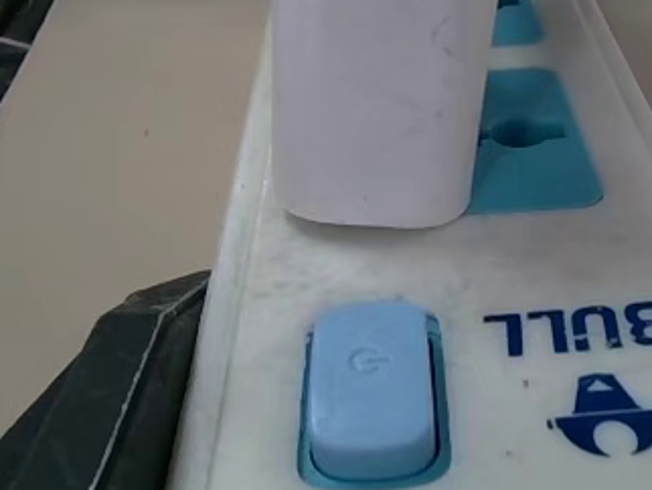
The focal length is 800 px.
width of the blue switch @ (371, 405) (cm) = 1.1
